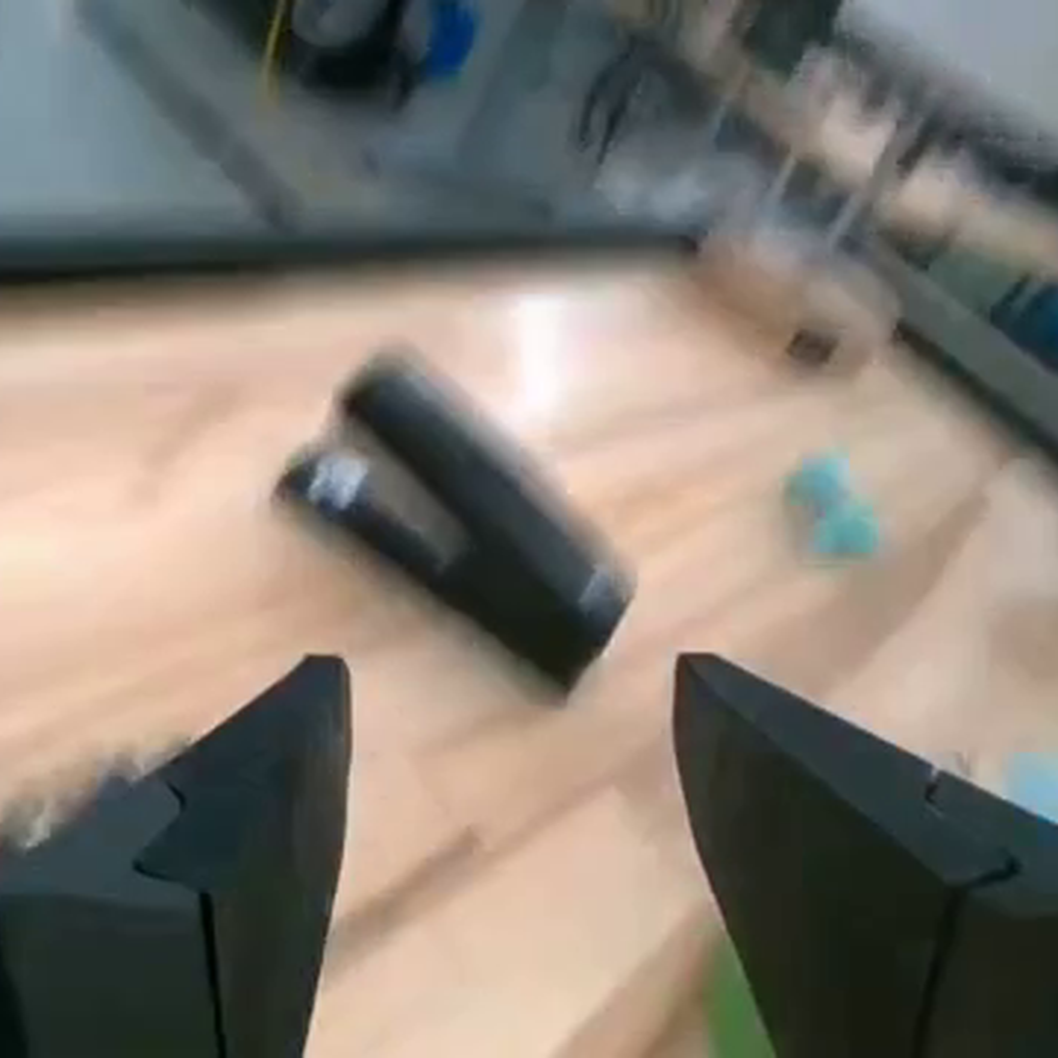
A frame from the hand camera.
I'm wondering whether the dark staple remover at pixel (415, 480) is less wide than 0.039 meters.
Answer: no
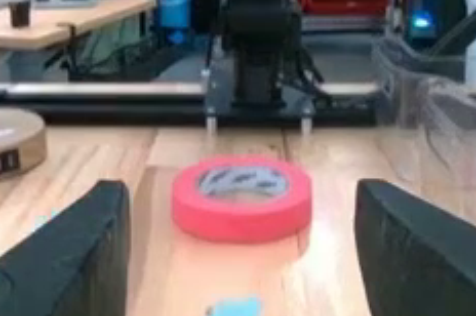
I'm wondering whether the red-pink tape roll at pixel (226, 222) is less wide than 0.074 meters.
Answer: no
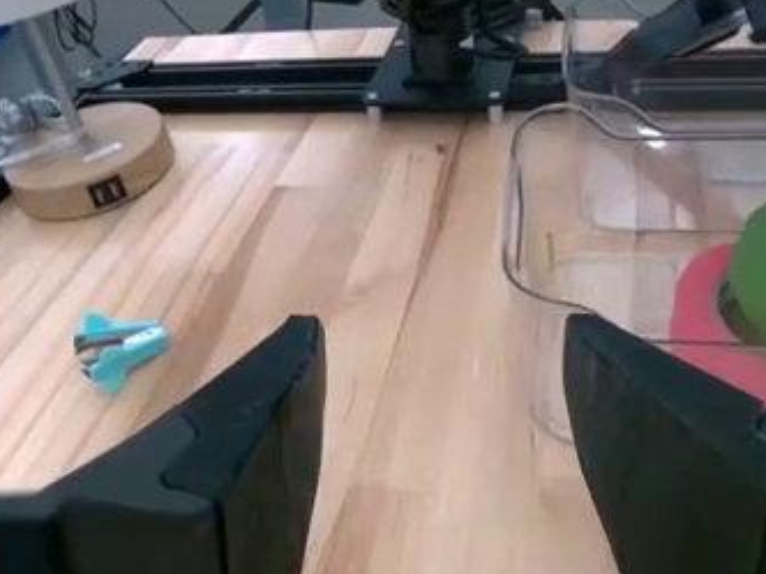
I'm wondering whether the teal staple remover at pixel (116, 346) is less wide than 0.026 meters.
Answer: no
